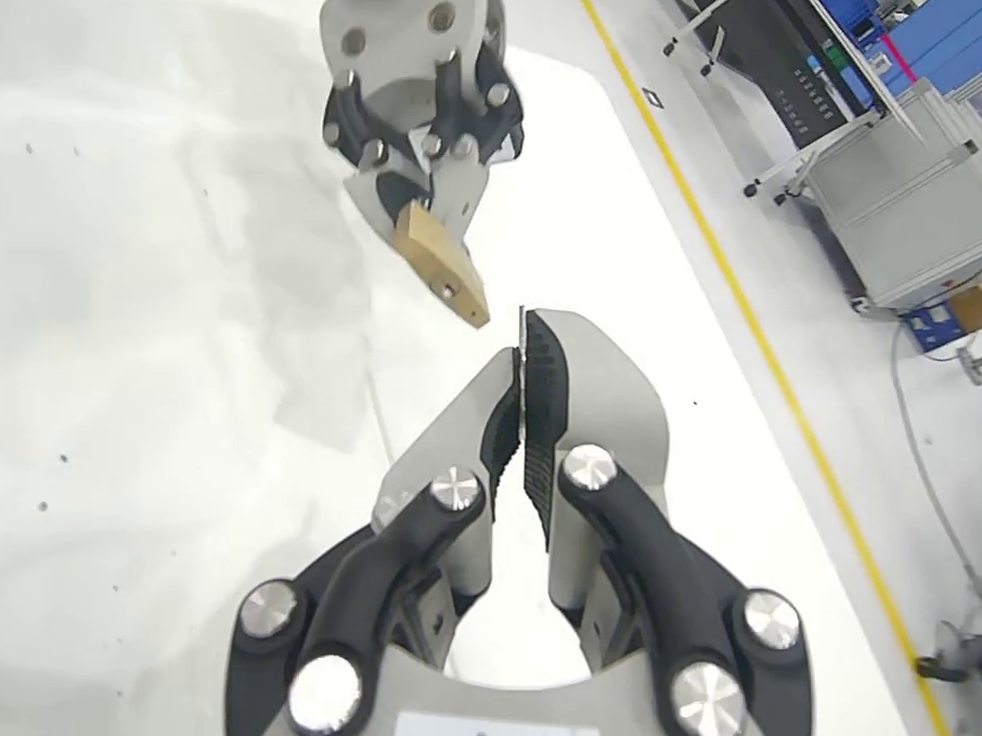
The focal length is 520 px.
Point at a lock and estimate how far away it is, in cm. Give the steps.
Pixel: (443, 265)
Opposite edges: (400, 213), (489, 315)
Apparent size = √((489 − 400)² + (315 − 213)²) = 135 px
Physical size ≈ 5.2 cm
Depth = focal length × physical size ÷ apparent size = 520 × 5.2 ÷ 135 = 20.0 cm
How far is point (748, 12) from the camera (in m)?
2.532
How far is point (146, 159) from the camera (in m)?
0.295
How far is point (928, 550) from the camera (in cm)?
189.7
